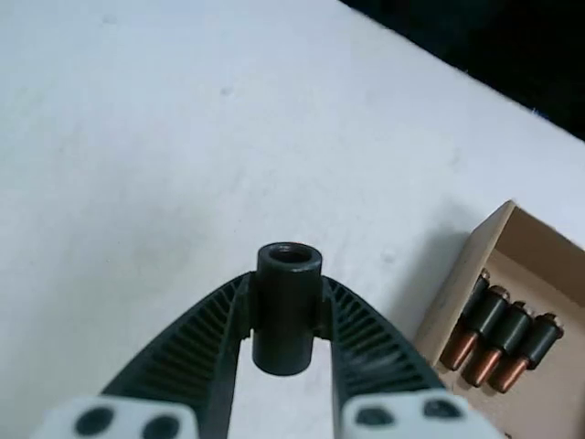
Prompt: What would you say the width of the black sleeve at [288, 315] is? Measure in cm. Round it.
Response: 2 centimeters.

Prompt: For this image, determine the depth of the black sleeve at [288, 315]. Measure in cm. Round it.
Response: 13 centimeters.

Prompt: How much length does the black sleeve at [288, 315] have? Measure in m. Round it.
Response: 0.04 meters.

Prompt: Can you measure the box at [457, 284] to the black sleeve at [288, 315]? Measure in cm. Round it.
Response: 20 centimeters.

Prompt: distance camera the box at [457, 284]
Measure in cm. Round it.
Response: 29 centimeters.

